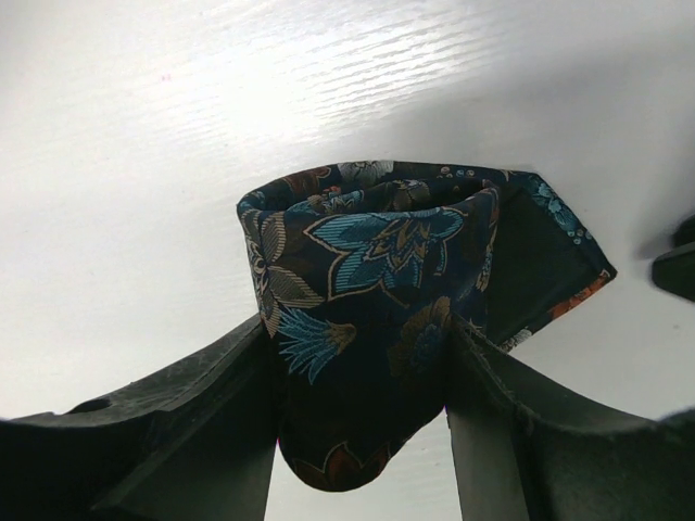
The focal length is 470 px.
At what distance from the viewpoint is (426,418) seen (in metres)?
0.12

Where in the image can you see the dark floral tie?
[378,250]

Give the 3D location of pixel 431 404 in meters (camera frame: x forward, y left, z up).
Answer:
(0.121, -0.022, -0.037)

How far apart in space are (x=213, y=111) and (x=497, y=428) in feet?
0.55

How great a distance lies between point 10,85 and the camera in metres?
0.20

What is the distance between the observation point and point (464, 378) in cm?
10.0

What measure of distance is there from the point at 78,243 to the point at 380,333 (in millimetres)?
175

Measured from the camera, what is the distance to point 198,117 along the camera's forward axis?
19.6 cm

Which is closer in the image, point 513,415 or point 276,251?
point 513,415

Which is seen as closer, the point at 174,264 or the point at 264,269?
the point at 264,269

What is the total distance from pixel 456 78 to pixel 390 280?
0.11 meters

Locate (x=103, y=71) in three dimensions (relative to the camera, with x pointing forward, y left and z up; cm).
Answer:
(19.6, 9.8, 7.6)

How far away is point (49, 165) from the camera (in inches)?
8.34

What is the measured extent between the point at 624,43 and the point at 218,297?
0.19 metres

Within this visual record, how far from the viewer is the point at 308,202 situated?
0.12 meters

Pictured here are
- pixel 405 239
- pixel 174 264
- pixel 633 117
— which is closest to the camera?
pixel 405 239

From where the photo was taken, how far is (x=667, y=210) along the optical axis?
0.581ft

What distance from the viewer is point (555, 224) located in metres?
0.18
